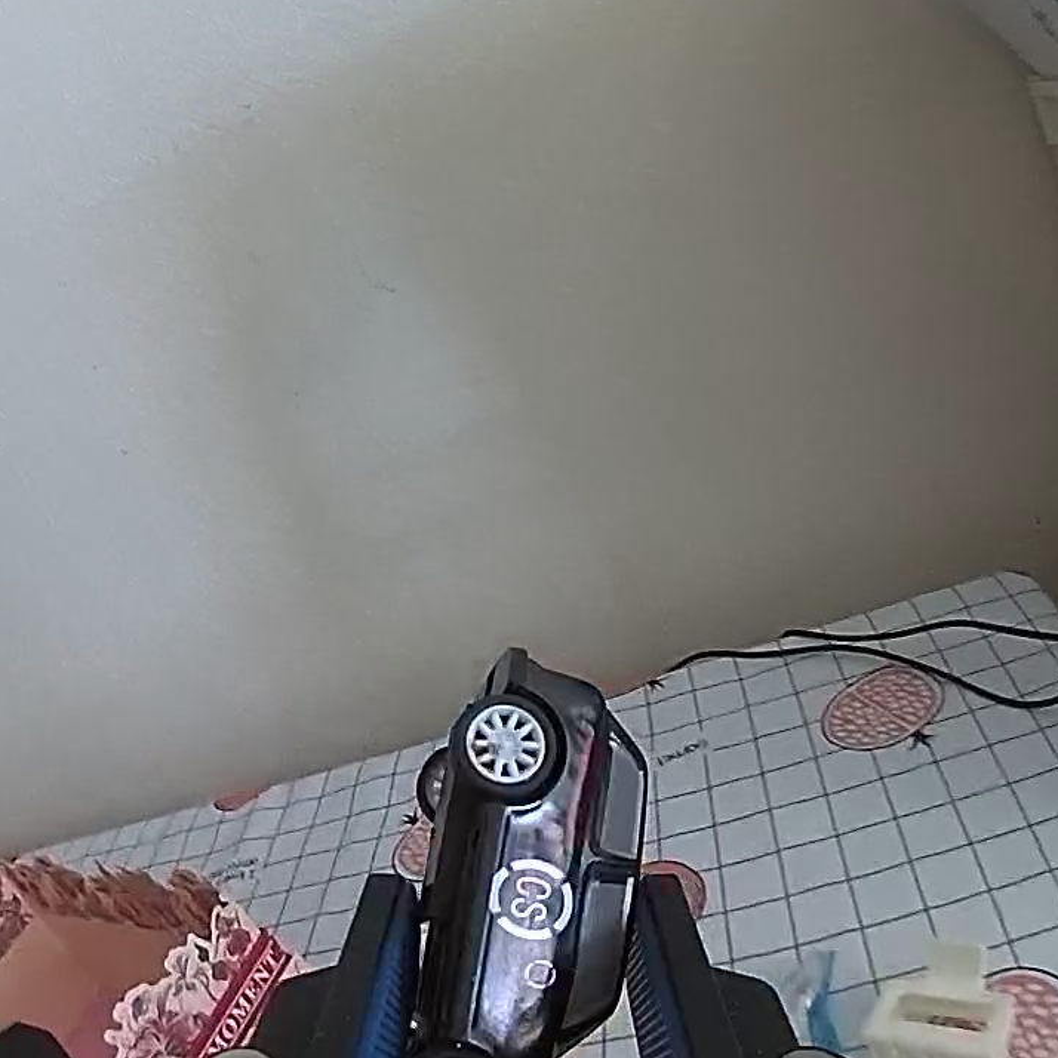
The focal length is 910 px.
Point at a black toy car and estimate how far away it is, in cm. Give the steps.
Pixel: (532, 789)
Edge pixels: (424, 924), (624, 939)
Apparent size = sqrt((624 - 424)^2 + (939 - 924)^2) = 201 px
Real size ≈ 2.5 cm
Depth = focal length * real size / apparent size = 910 * 2.5 / 201 = 11.3 cm
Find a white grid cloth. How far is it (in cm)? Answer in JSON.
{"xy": [1026, 834], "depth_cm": 35.6}
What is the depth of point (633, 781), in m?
0.116
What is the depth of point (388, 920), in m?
0.105
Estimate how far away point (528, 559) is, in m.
0.596
